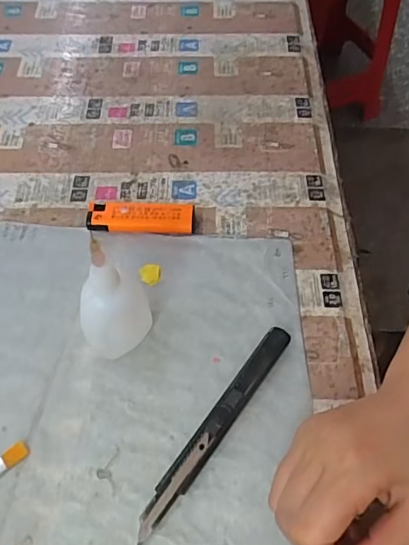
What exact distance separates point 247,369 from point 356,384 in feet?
0.229

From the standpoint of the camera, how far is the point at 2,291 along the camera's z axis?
1.183 ft

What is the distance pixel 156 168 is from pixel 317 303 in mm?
175

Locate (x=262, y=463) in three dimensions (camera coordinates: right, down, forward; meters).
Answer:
(0.033, 0.111, 0.293)

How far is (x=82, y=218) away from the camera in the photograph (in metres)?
0.393

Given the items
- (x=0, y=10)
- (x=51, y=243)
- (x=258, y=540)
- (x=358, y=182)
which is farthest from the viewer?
(x=358, y=182)

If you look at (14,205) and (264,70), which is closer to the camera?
(14,205)

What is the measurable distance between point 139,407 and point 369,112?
1404 millimetres

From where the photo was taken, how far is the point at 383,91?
1493mm

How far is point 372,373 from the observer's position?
32.9 cm

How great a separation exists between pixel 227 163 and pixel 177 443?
23.1 cm

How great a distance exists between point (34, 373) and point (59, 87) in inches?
11.16

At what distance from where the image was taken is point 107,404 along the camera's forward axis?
0.314 metres

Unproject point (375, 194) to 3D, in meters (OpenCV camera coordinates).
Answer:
(0.449, -0.205, 1.329)

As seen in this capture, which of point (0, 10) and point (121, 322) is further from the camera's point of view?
point (0, 10)

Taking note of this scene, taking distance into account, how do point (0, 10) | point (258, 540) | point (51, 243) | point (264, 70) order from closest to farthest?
point (258, 540)
point (51, 243)
point (264, 70)
point (0, 10)

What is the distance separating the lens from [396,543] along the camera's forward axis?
0.780 feet

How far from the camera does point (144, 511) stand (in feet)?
0.907

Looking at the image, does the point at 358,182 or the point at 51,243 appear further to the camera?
the point at 358,182

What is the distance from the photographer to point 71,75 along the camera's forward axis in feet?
1.586

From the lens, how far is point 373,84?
4.688ft

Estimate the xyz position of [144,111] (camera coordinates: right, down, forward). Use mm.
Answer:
(-54, -146, 455)

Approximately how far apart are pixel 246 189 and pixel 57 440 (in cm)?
23.2
